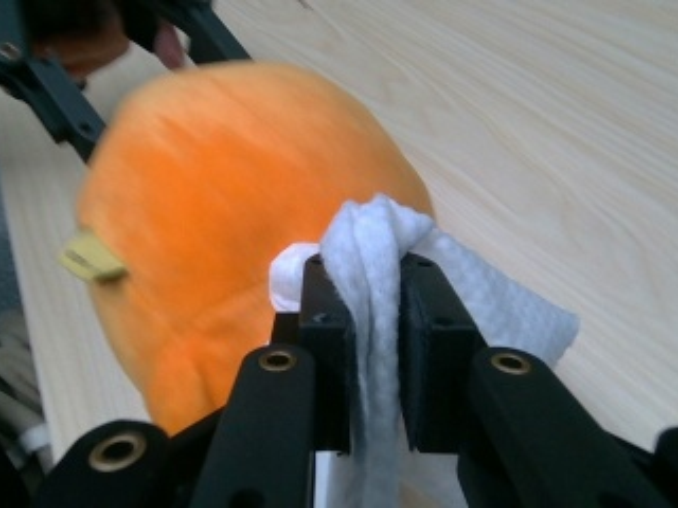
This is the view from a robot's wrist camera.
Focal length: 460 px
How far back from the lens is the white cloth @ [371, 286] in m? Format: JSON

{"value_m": 0.088}

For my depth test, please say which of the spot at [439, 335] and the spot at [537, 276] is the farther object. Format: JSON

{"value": "spot at [537, 276]"}

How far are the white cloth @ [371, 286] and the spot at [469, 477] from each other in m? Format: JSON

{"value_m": 0.035}

